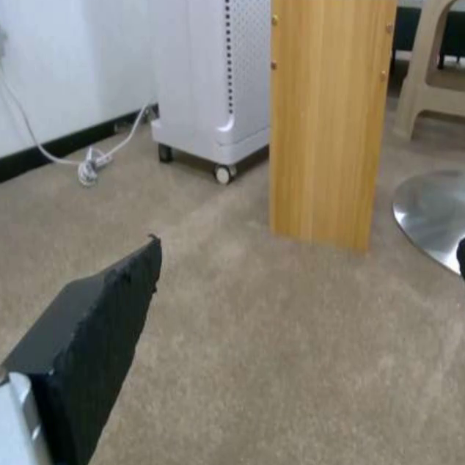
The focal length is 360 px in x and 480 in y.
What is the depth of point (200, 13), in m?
0.889
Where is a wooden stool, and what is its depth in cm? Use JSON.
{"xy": [329, 114], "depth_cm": 69.7}
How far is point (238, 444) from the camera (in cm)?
45.9
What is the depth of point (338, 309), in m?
0.651
